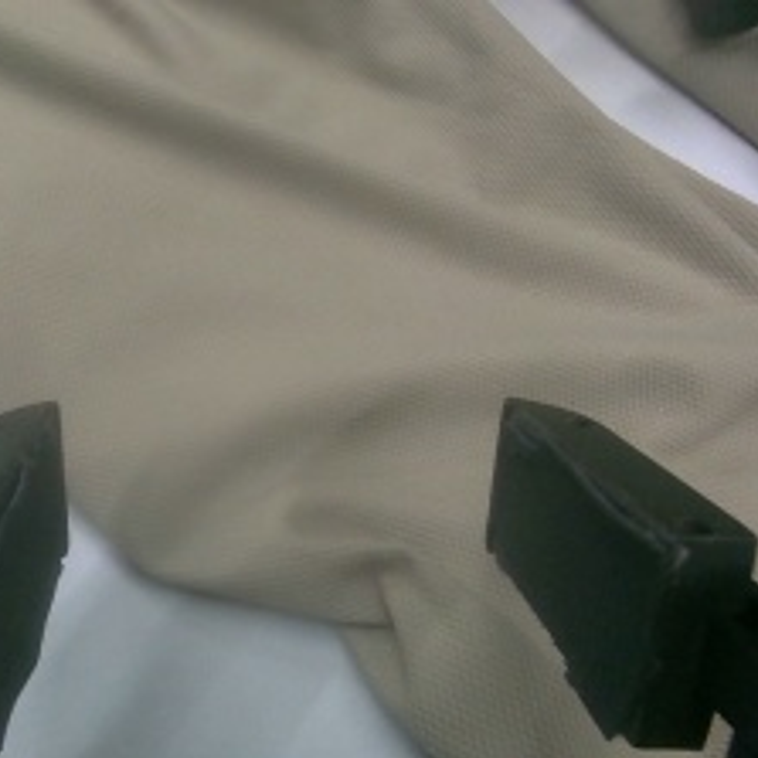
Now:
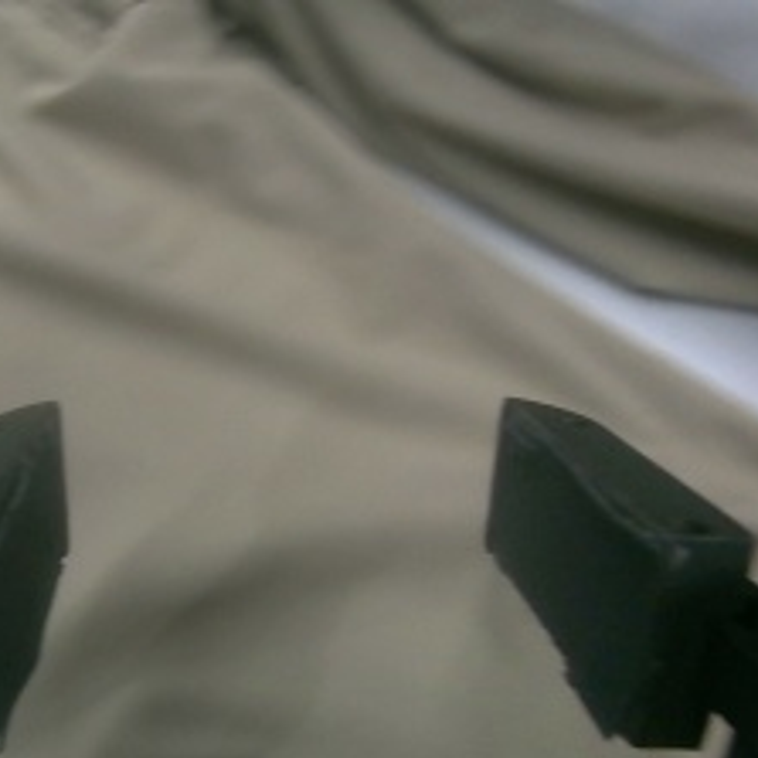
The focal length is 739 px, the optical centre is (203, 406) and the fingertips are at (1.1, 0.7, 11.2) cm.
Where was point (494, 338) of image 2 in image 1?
[621, 200]
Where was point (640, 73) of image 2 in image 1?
out of view
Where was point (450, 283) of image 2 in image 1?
[577, 149]
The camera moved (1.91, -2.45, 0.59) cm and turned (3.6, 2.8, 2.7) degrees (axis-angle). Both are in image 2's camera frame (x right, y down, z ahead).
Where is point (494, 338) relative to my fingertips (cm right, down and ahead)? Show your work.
In image 1: (621, 200)
Lens distortion: small
Corrected for the turn = (621, 200) rotated by (-3.6, -2.8, -2.7) degrees = (560, 236)
Shift in y = 236 - 338 = -102 px
Pixels from centre = 236 - 406 = -170 px
Depth = (focal length * move down - pixels from centre * move ahead) / shift = (739 * (-2.45) - (-170) * 0.59) / (-102) = (-1810.55 - (-100.3)) / (-102) = -1710.25 / (-102) = 16.8 cm
Right of the camera = (x - centre x) * depth / focal length = (494 - 203) * 16.8 / 739 = 6.6 cm
Down from the camera = (y - centre y) * depth / focal length = (338 - 406) * 16.8 / 739 = -1.5 cm
Offset = (right, down, depth) - fingertips = (6.6, -1.5, 16.8) - (1.1, 0.7, 11.2) = (5.5, -2.2, 5.6) cm
Is that point where the fingertips would close? no
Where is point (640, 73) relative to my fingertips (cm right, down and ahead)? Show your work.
In image 1: out of view, so can't triangulate
Depth: about 21.1 cm
Right of the camera: about 12.6 cm
Down from the camera: about -9.7 cm
Offset = (right, down, depth) - fingertips = (12.6, -9.7, 21.1) - (1.1, 0.7, 11.2) = (11.5, -10.4, 9.9) cm
Is that point where the fingertips would close? no
